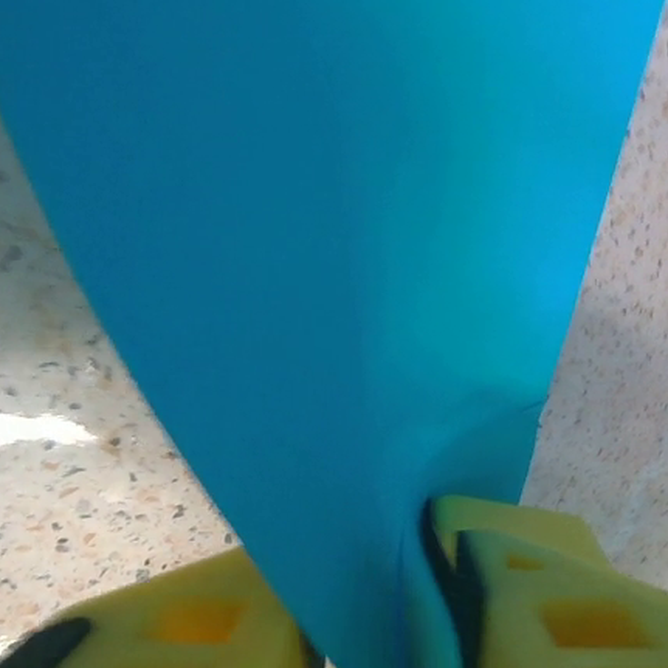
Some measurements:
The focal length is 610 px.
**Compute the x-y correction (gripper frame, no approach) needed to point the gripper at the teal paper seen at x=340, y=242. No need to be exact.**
It's 1 centimeter left and 4 centimeters up in the gripper's frame.

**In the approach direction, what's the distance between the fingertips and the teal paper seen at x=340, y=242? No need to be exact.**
Roughly 5 centimeters ahead of the tips.

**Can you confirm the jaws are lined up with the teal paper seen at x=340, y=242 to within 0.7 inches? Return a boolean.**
False

